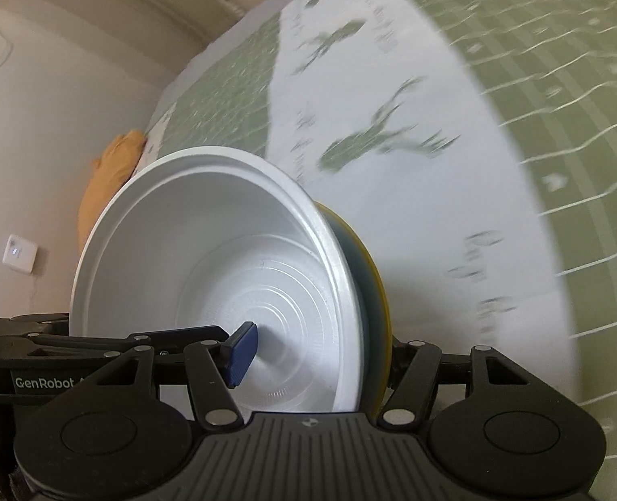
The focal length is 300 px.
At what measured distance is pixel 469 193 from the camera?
0.734 ft

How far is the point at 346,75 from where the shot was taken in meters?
0.379

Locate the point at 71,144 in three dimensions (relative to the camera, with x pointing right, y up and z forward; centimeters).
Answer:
(-113.8, 51.7, 104.1)

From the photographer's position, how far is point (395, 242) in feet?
0.840

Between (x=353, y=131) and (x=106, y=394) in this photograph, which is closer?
(x=106, y=394)

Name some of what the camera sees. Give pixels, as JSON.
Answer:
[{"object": "bowl", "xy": [209, 284]}, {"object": "wall", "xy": [64, 86]}]

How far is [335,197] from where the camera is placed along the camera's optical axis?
0.319 meters

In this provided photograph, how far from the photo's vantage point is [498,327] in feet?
0.581

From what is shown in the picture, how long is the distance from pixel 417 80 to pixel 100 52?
6.026 feet

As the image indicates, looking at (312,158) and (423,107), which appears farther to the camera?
(312,158)

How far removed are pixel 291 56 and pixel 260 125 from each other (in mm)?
186

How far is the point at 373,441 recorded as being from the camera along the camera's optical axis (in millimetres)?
48

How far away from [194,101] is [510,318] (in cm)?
96.9

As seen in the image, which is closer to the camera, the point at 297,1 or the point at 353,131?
the point at 353,131

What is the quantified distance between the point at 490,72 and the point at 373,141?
0.161 m

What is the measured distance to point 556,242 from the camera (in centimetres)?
16.4

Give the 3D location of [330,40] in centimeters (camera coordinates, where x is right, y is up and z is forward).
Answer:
(3.9, 37.9, 44.7)

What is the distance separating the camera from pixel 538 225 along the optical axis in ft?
0.582
